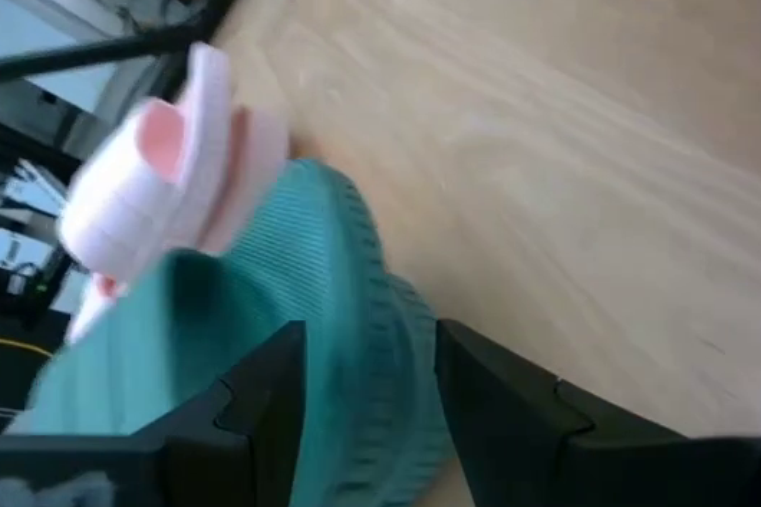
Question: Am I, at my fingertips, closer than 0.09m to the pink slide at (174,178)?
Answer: no

